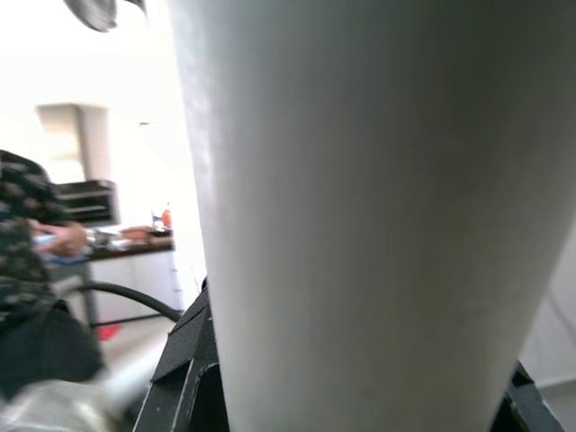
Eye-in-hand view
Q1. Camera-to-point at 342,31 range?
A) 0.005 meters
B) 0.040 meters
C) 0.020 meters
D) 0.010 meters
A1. B

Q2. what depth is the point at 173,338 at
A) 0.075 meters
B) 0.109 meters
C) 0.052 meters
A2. A

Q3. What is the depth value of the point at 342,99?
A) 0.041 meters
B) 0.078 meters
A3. A

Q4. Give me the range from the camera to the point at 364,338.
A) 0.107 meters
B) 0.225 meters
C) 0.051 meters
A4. C

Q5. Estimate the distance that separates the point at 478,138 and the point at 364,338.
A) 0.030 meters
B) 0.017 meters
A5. A

